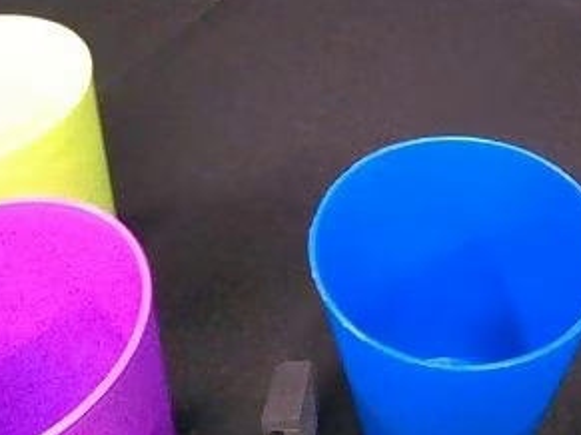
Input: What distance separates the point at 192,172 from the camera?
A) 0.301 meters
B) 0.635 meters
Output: A) 0.301 meters
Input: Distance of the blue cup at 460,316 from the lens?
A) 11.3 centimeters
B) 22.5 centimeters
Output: B) 22.5 centimeters
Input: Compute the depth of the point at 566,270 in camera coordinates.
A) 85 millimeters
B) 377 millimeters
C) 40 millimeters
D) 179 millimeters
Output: D) 179 millimeters
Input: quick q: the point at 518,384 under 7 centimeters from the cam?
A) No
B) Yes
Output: A) No
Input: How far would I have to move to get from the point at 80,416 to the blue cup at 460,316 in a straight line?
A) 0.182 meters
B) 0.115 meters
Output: B) 0.115 meters
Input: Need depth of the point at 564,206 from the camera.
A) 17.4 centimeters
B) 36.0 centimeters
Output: A) 17.4 centimeters
